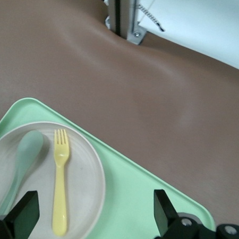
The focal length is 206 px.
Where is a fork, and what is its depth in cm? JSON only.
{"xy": [61, 181], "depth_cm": 31.9}
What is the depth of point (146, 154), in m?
0.34
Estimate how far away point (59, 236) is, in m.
0.31
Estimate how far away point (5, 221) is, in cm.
11.2
